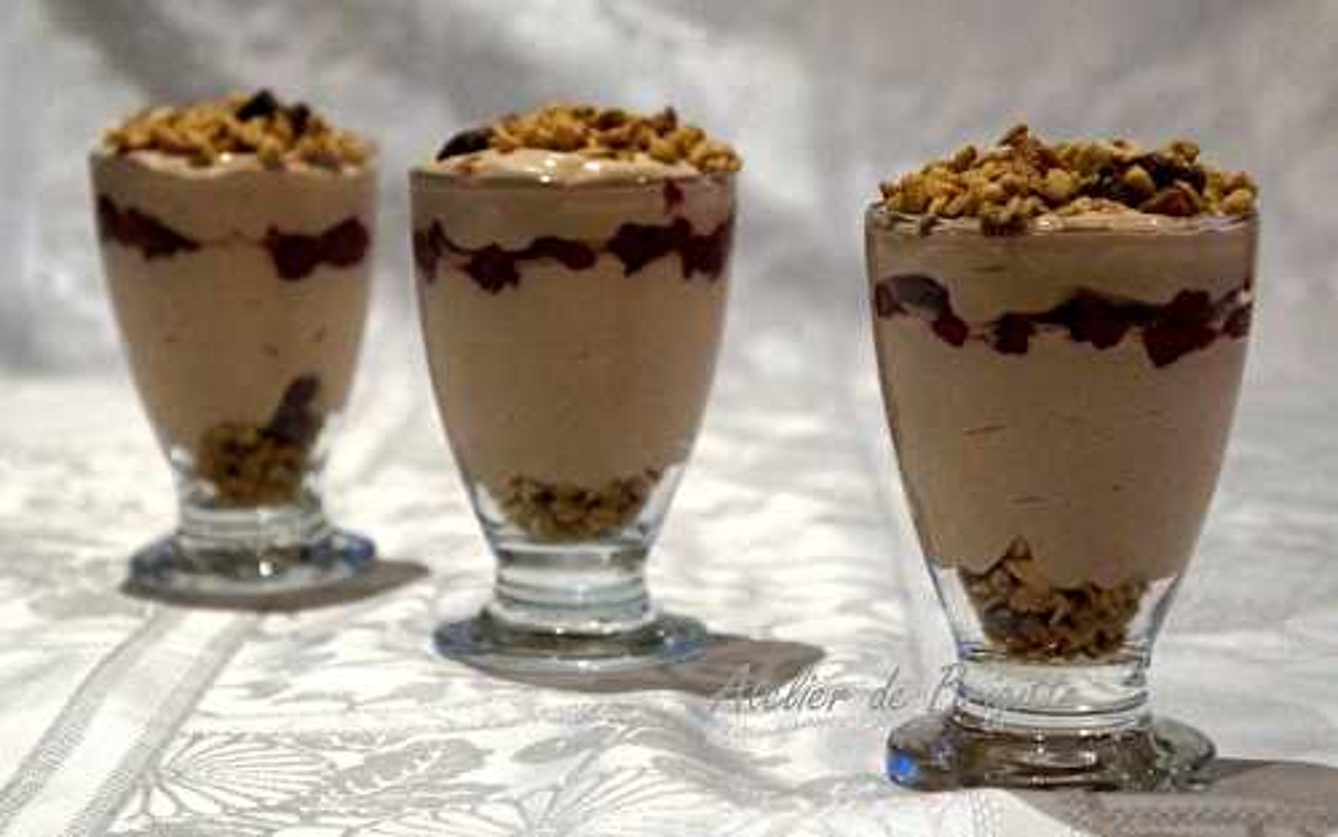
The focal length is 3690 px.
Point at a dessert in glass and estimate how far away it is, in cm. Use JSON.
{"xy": [1061, 437], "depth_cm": 64.7}
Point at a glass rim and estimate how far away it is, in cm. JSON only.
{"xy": [1053, 225], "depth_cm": 63.3}
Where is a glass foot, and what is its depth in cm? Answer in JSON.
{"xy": [1047, 758], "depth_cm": 66.1}
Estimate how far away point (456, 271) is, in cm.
73.5
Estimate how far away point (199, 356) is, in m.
0.812
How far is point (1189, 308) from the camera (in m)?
0.642
